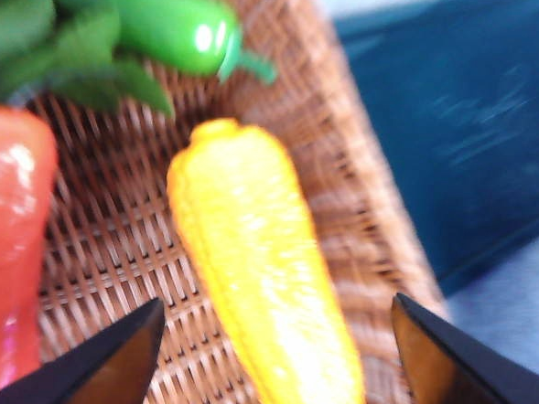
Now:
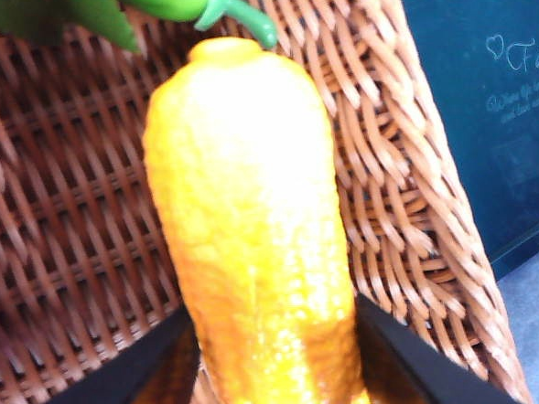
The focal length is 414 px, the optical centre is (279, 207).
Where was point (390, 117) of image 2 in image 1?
[346, 161]
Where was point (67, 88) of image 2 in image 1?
[120, 143]
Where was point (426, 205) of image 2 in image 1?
[373, 222]
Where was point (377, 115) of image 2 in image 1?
[338, 159]
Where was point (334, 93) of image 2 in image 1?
[308, 144]
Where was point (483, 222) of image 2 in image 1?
[438, 245]
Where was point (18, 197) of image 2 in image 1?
[82, 219]
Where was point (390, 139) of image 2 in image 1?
[347, 176]
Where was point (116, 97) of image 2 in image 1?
[153, 148]
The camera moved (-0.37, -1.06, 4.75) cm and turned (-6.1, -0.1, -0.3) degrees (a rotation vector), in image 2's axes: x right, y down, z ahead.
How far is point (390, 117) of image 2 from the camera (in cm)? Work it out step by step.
Match in image 1: (346, 161)
Lens distortion: small
With the camera's turn undone = (346, 161) rotated by (6.1, 0.1, 0.3) degrees = (348, 116)
Disparity in x = 348 − 390 = -42 px
Pixels from centre = 348 − 279 = 69 px
Depth = (focal length × move right − pixels from centre × move ahead) / disparity = (414 × (-0.37) − 69 × 4.75) / (-42) = (-153.18 − 327.75) / (-42) = -480.93 / (-42) = 11.5 cm
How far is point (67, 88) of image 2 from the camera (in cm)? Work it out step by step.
Match in image 1: (120, 143)
Lens distortion: small
With the camera's turn undone = (120, 143) rotated by (6.1, 0.1, 0.3) degrees = (118, 96)
Disparity in x = 118 − 67 = 51 px
Pixels from centre = 118 − 279 = -161 px
Depth = (focal length × move right − pixels from centre × move ahead) / disparity = (414 × (-0.37) − (-161) × 4.75) / 51 = (-153.18 − (-764.75)) / 51 = 611.57 / 51 = 12.0 cm
